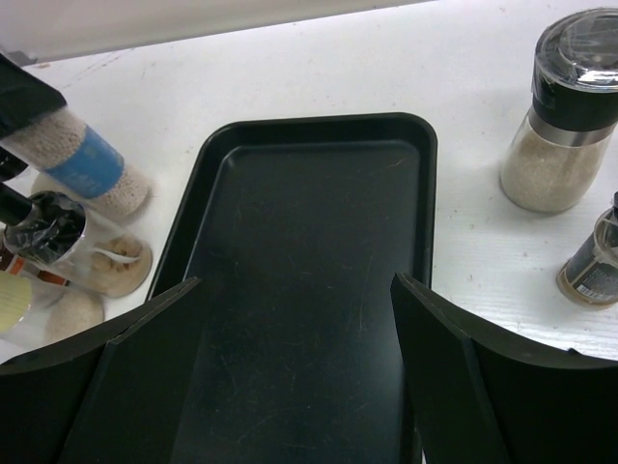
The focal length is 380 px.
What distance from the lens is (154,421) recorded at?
99 mm

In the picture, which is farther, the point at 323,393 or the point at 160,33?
the point at 160,33

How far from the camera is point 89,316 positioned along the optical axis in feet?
1.194

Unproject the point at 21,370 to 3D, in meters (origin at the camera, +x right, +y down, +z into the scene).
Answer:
(-0.046, 0.022, 0.060)

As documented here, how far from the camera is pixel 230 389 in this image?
304mm

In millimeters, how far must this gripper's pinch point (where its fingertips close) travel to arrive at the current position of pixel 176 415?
61

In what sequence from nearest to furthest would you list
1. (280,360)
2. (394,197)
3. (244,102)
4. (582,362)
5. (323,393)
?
(582,362)
(323,393)
(280,360)
(394,197)
(244,102)

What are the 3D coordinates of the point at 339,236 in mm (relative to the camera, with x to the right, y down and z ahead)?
(26, 1, 340)

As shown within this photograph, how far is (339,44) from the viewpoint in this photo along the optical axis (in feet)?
1.498

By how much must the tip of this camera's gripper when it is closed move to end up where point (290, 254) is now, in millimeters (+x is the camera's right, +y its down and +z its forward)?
(-14, -2, 196)

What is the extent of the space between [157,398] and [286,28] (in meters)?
0.510

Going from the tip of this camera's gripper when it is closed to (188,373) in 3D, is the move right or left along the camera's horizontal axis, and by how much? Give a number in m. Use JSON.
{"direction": "left", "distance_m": 0.036}

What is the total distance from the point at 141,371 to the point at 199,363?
24.7 cm

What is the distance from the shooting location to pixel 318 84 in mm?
435

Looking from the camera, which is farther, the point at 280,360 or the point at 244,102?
the point at 244,102

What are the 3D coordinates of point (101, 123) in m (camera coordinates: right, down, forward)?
(-0.287, -0.154, 0.518)

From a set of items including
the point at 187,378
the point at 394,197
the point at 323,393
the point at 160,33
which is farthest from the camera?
the point at 160,33

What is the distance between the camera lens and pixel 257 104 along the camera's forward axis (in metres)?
0.448

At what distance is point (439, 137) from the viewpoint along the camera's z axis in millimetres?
358

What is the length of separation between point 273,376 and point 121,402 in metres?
0.230

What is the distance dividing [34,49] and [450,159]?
2.456 ft

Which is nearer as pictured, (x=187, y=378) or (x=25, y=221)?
(x=187, y=378)

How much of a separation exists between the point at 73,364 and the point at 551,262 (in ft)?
1.015

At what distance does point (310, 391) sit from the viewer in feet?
0.943

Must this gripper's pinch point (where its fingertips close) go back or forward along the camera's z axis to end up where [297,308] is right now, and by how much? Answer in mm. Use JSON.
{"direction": "forward", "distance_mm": 170}

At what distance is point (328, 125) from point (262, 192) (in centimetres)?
9.4

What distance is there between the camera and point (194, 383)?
315 millimetres
